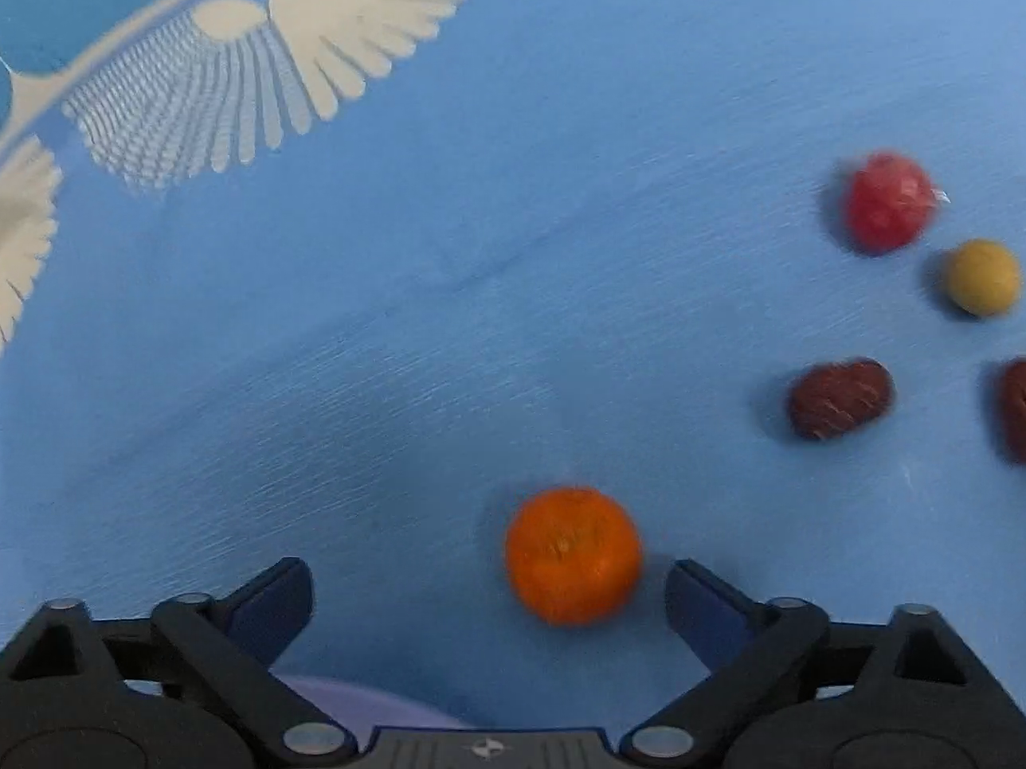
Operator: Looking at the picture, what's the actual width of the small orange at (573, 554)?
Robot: I'd say 3.6 cm.
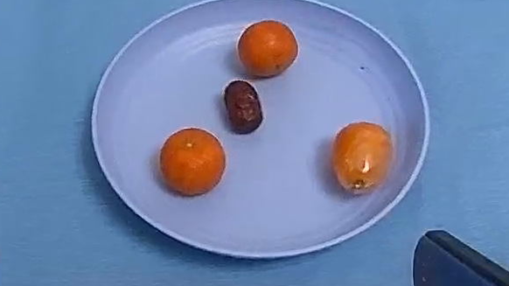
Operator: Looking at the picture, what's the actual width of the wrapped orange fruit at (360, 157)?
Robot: I'd say 3.5 cm.
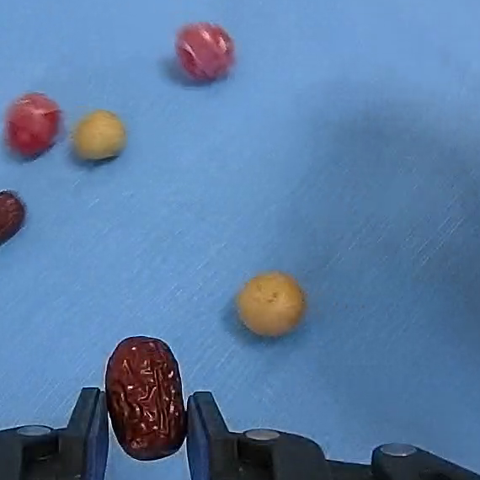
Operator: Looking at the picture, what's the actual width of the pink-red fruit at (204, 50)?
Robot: I'd say 3.1 cm.
